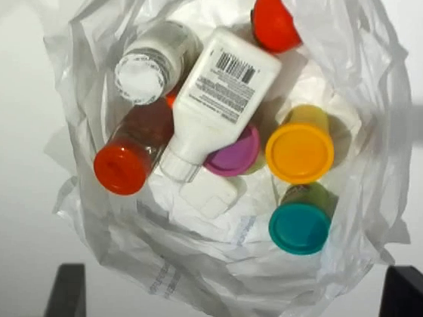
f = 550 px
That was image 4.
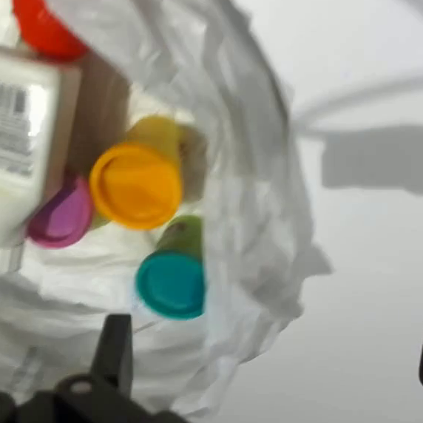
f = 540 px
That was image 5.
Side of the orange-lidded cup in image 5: left.
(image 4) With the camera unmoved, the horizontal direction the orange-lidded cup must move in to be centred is left.
